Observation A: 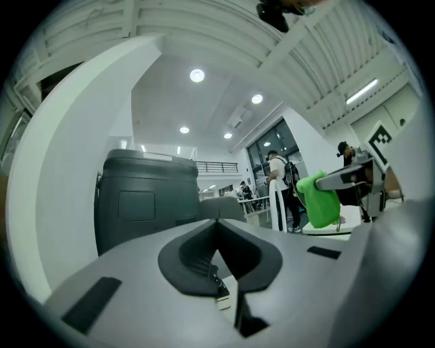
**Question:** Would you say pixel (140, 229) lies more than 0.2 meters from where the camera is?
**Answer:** yes

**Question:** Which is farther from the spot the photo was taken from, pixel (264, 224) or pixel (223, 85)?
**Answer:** pixel (223, 85)

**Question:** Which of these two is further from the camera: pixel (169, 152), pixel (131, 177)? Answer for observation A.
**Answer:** pixel (169, 152)

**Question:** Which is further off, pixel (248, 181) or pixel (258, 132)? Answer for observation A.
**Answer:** pixel (248, 181)

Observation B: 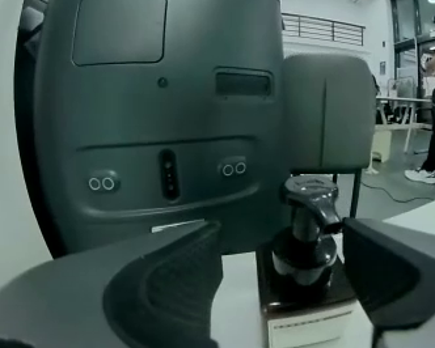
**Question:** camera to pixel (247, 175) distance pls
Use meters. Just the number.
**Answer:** 0.39

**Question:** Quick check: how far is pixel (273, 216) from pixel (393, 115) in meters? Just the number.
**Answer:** 2.31

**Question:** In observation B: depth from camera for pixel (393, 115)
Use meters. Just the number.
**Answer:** 1.59

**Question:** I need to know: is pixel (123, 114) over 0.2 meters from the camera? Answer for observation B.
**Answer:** yes

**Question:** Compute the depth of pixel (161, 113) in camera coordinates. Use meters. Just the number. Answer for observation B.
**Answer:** 0.32

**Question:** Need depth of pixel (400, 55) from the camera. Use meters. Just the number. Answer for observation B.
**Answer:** 3.18

